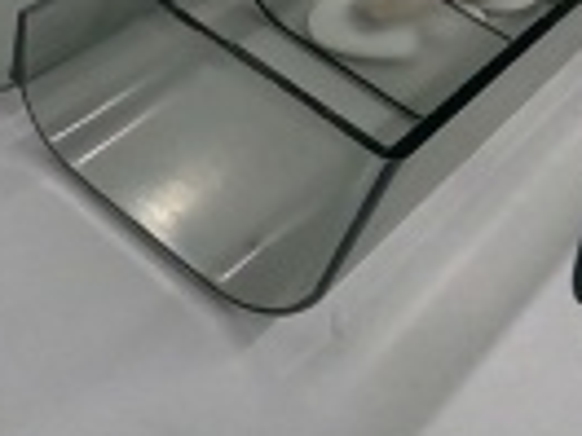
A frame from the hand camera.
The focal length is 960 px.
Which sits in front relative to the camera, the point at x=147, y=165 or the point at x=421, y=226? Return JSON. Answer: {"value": "point at x=147, y=165"}
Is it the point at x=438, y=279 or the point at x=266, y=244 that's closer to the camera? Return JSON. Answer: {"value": "point at x=266, y=244"}
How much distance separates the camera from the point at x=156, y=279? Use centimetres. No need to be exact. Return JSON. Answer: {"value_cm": 15}
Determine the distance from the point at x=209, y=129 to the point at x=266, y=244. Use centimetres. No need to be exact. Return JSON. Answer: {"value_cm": 2}
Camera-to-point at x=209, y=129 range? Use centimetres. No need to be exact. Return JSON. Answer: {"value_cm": 13}
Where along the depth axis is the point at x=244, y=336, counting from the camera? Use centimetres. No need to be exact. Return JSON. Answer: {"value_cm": 15}
